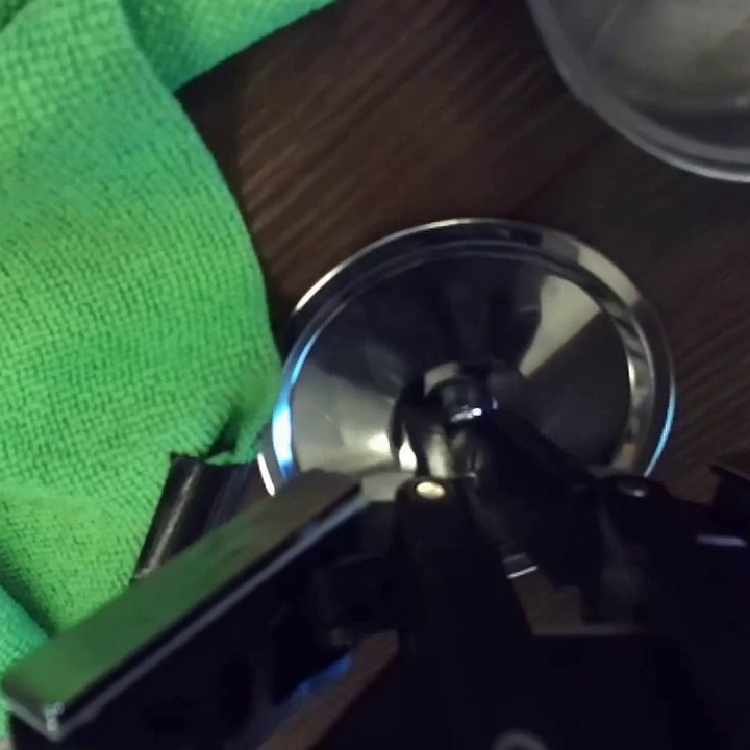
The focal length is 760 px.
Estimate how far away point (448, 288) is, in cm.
16.3
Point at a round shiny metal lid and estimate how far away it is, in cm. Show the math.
Position in the image: (489, 295)
Edges: (283, 371), (662, 335)
Apparent size = sqrt((662 - 283)^2 + (371 - 335)^2) = 381 px
True size ≈ 8.5 cm
Distance from the camera = focal length * true size / apparent size = 760 * 8.5 / 381 = 17.0 cm
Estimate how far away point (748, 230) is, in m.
0.17
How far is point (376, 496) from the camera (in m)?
0.19
